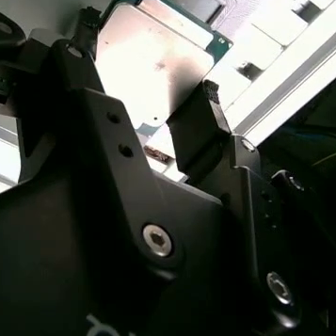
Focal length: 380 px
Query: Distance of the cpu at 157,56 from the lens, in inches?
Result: It's about 5.7in away.
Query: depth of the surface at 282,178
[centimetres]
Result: 12.2cm from the camera.
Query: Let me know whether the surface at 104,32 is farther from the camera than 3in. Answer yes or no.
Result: yes
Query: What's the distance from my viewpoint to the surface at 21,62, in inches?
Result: Roughly 4.0in from the viewpoint.
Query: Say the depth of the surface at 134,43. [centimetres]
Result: Estimated at 13.9cm.
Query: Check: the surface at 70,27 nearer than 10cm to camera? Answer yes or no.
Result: no
